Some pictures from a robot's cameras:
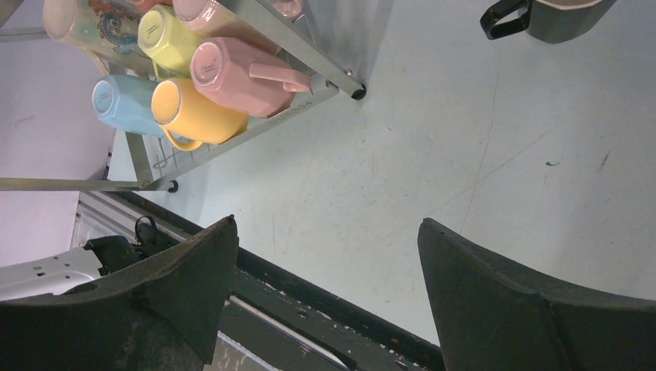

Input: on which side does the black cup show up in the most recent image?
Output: Right.
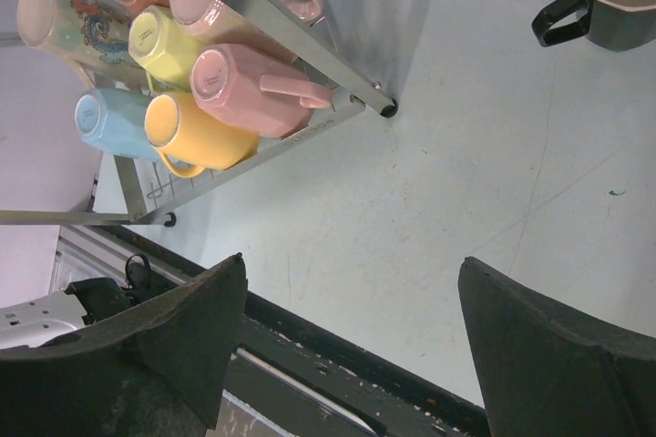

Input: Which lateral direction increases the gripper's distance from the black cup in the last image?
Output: Left.
